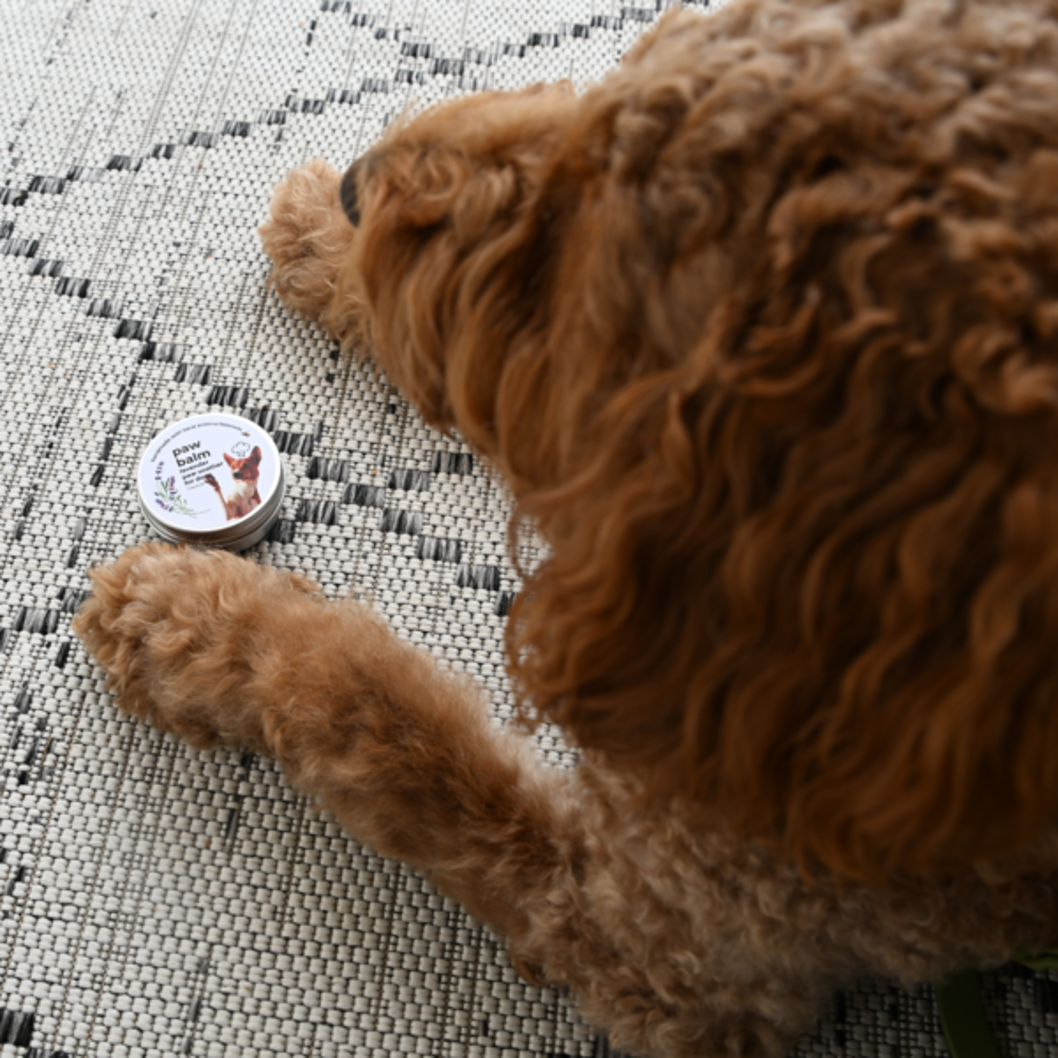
| the tin lid at <210, 480> observed depth | 0.738 m |
| pixel <196, 37> camera depth | 0.899 m |
| estimated 3D distance, pixel <616, 662> to the tin lid at <210, 480> | 0.288 m |
| 3D distance between pixel <494, 371> and pixel <207, 387> | 0.282 m |
| farther item, pixel <207, 387> vs pixel <494, 371> | pixel <207, 387> |
| pixel <616, 662> distance from lens | 0.525 m |
